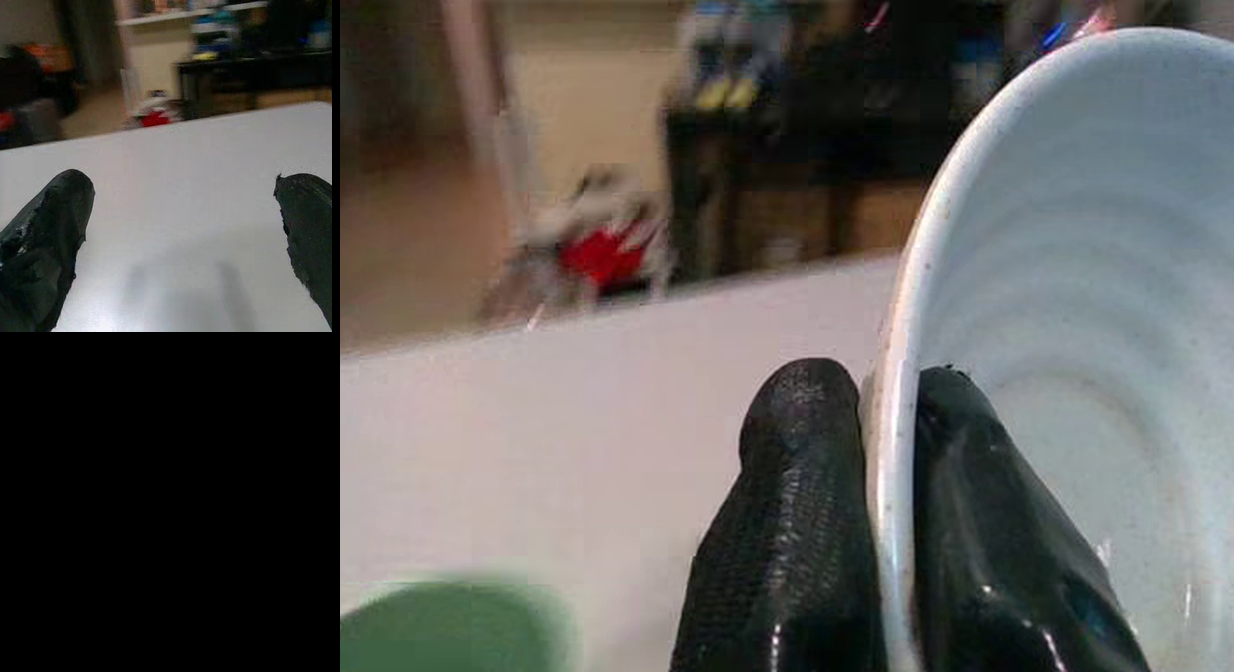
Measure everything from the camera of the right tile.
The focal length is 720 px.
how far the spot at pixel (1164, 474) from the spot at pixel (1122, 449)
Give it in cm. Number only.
1.1
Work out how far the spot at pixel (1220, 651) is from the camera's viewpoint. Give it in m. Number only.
0.137
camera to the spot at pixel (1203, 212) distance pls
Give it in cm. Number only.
13.4
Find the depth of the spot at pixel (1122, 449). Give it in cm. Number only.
14.5
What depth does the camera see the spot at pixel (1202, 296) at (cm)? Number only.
14.3
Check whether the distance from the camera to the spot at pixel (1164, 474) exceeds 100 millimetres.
yes
